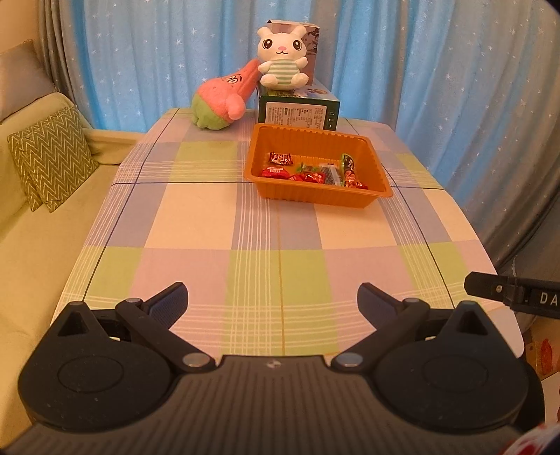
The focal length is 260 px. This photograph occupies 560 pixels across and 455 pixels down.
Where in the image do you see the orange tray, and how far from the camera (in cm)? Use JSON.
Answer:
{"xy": [380, 175], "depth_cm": 48.4}

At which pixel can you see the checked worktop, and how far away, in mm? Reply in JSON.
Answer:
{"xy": [196, 217], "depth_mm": 449}

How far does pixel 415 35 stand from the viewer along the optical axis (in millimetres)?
633

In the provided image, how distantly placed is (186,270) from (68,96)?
1399 millimetres

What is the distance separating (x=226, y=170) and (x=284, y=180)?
170mm

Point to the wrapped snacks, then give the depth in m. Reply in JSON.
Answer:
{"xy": [317, 172], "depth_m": 0.543}

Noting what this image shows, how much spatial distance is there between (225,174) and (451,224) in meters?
0.515

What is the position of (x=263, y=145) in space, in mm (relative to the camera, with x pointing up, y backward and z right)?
(172, -580, -22)

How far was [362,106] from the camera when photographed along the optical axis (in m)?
0.906

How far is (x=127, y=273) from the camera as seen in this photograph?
13.84 inches

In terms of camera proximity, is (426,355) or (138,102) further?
(138,102)

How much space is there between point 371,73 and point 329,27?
0.252m

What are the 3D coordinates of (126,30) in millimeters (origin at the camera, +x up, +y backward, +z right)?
(850, -791, -656)

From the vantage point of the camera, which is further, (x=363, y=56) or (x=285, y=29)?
(x=363, y=56)

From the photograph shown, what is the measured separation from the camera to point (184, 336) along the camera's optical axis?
0.978ft

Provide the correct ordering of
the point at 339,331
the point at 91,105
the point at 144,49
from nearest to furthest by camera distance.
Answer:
1. the point at 339,331
2. the point at 144,49
3. the point at 91,105

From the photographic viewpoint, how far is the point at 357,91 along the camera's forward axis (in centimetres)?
88.2

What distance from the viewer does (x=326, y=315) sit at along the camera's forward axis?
33.7cm

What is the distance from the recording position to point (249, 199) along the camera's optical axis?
493 millimetres

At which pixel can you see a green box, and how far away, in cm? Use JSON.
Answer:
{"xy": [298, 111], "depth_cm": 60.6}

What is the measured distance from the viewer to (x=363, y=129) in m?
0.789
